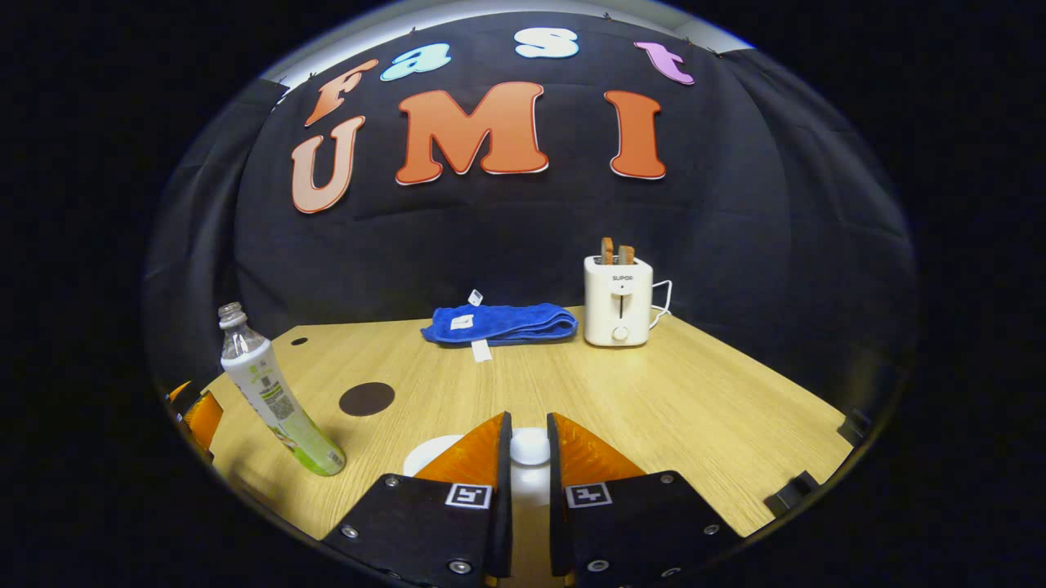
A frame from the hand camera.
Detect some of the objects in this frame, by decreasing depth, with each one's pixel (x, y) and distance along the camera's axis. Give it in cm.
orange letter: [636, 157]; 58.8 cm
blue towel: [500, 325]; 57.6 cm
orange letter: [505, 113]; 51.6 cm
white toaster: [619, 297]; 46.2 cm
dark brown round coaster: [367, 398]; 32.0 cm

